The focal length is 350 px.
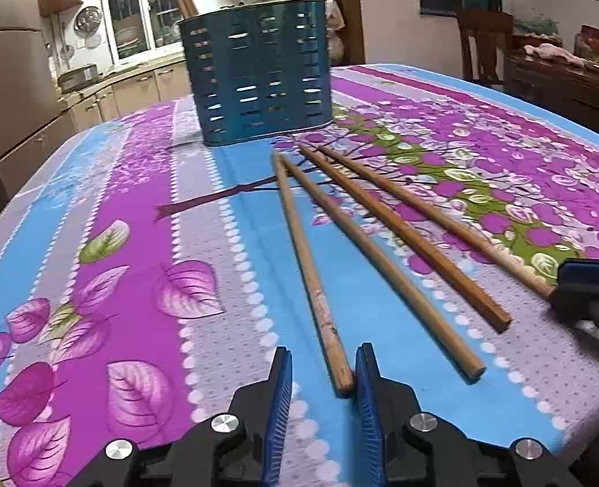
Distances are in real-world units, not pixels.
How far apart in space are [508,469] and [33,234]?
0.381 metres

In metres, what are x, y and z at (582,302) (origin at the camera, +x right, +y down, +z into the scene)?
(0.123, 0.024, 0.116)

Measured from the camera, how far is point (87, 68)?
2.276 meters

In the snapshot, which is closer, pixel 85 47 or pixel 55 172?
pixel 55 172

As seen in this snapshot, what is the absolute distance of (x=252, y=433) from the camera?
0.252ft

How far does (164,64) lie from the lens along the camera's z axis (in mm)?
2629

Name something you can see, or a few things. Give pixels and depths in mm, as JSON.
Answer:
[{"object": "blue perforated utensil holder", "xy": [259, 70], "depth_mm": 320}, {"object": "chair", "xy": [483, 38], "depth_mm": 1589}]

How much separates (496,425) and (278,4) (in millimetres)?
357

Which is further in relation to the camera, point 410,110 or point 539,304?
point 410,110

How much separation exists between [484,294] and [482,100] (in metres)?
0.426

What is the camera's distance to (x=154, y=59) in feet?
8.979

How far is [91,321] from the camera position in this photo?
0.168 meters

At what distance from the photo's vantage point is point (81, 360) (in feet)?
0.478

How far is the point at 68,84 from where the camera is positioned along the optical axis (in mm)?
2226

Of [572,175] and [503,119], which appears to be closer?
[572,175]

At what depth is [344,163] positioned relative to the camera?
0.276 metres

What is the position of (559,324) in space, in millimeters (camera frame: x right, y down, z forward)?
(118, 35, 126)

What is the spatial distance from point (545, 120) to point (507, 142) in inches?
5.85
